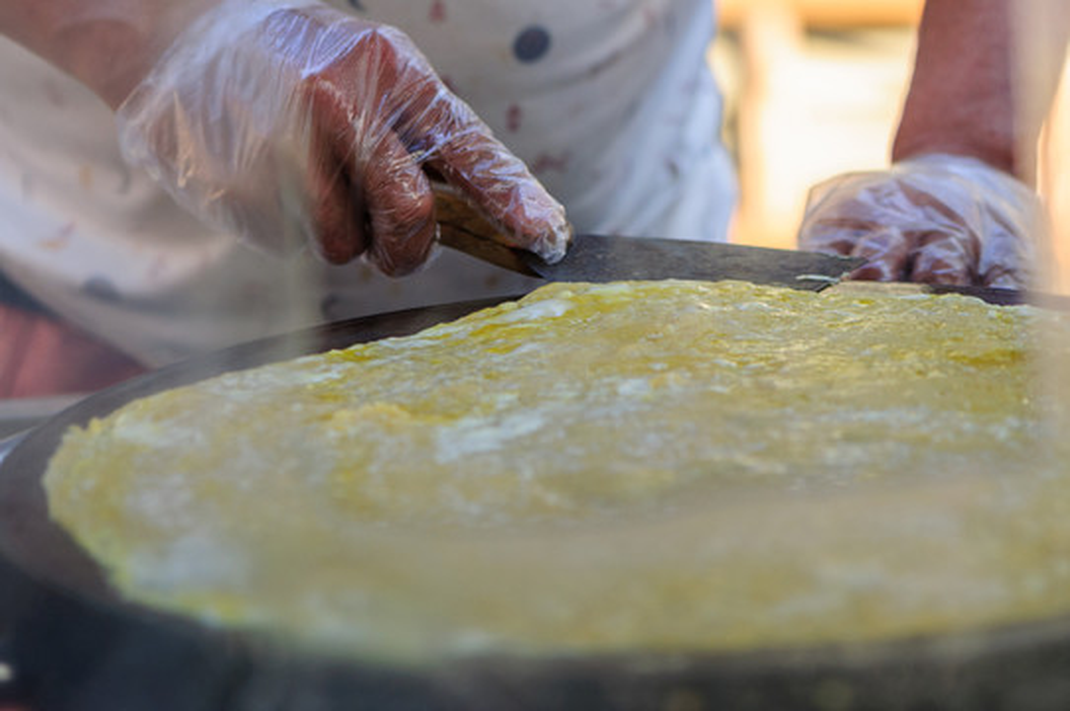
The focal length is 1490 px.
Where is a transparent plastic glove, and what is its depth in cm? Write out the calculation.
Pixel: (930, 222)
Opposite edges: (806, 214), (1043, 230)
Size in pixels = √((1043 - 806)² + (230 - 214)²) = 238 px
Real size ≈ 11.5 cm
Distance = focal length · real size / size in pixels = 1490 · 11.5 / 238 = 72.0 cm
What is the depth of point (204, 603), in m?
0.408
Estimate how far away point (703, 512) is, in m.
0.428
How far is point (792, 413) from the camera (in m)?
0.473
